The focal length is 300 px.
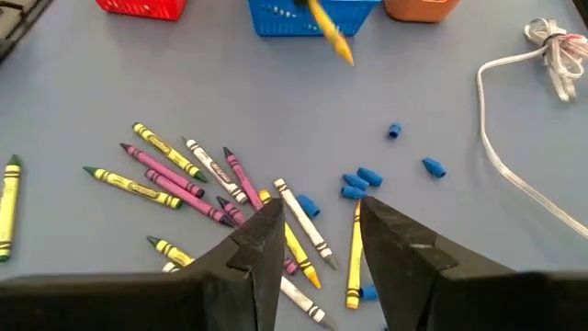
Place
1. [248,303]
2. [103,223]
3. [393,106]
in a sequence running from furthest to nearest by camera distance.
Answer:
[393,106]
[103,223]
[248,303]

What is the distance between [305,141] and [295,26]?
147 millimetres

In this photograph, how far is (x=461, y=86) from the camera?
0.353m

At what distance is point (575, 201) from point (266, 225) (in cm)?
35.8

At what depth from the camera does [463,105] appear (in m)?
0.340

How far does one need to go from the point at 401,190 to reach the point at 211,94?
214mm

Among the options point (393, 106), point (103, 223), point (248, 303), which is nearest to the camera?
point (248, 303)

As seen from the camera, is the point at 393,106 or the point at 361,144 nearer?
the point at 361,144

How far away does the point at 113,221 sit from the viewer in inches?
9.54

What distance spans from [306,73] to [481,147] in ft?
0.674

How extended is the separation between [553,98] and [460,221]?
0.226 meters

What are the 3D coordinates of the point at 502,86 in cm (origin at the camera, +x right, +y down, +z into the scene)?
(25.6, -9.5, 36.0)

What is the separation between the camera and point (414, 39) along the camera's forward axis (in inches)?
15.22

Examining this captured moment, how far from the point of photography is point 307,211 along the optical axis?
25.7 cm

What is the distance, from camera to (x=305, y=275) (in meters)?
0.236

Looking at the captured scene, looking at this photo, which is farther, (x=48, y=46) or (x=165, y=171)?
(x=48, y=46)

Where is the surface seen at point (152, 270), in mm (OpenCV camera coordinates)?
(-107, 81, 227)

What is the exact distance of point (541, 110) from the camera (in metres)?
0.347

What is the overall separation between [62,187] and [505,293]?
308mm

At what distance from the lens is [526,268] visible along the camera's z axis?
0.256 metres

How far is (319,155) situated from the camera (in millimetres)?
290

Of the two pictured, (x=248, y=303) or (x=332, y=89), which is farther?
(x=332, y=89)

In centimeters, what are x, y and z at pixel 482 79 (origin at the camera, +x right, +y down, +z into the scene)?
(23.3, -10.4, 36.2)
